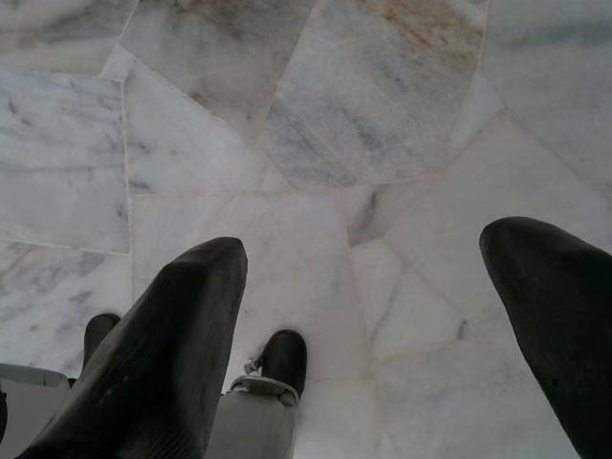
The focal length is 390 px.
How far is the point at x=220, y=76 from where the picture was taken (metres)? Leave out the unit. 0.694
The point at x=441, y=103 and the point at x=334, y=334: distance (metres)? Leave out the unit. 0.436
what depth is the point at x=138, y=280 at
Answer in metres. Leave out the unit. 0.659
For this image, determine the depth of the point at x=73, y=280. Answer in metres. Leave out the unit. 0.664
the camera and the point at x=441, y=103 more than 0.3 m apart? Yes.
